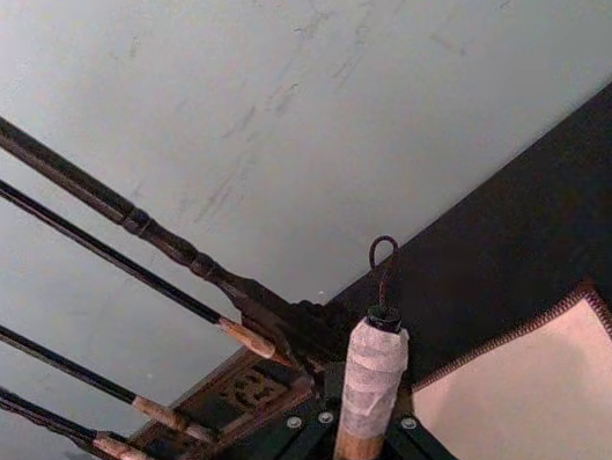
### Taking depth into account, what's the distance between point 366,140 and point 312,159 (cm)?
About 4.8 cm apart.

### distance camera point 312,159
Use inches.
Approximately 15.1 in.

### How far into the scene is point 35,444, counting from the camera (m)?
0.793 m or so.

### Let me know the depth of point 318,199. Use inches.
Point 318,199 sits about 16.1 in away.

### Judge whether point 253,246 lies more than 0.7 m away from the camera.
no

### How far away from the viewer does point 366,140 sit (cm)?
Roughly 36.7 cm from the viewpoint.

